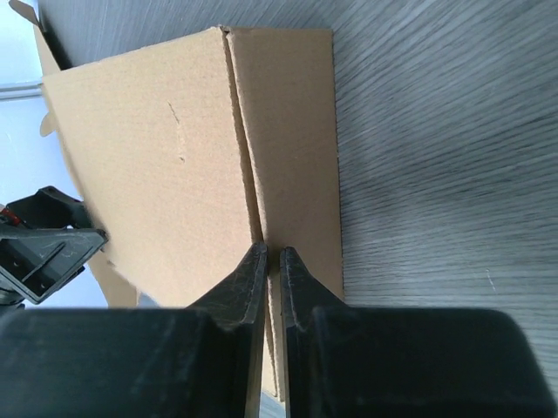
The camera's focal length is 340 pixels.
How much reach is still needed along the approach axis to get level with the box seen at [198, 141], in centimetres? About 3.5 centimetres.
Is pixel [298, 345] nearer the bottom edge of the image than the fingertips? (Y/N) Y.
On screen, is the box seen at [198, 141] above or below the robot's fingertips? Above.
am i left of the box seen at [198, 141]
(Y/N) N.
